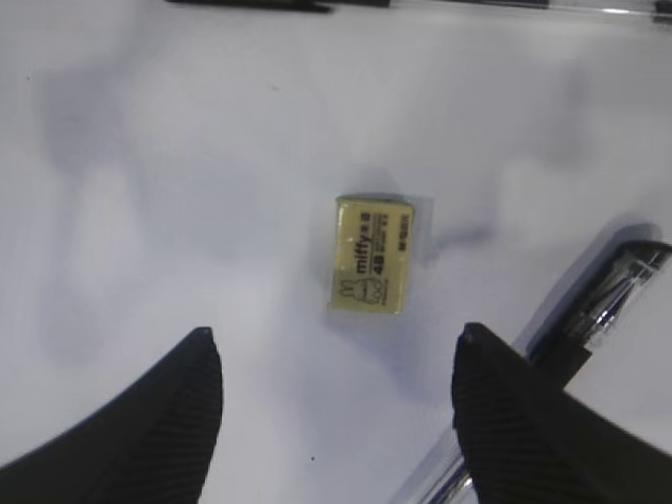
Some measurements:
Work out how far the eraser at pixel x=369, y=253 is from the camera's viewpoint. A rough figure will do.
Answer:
148 mm.
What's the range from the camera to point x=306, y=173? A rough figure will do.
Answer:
155 mm.
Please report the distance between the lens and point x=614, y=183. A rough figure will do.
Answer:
155 mm.
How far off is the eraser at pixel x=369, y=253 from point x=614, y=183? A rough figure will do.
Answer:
76 mm.
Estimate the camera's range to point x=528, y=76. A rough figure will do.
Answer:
149 mm.
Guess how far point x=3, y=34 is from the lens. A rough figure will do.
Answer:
149 mm.
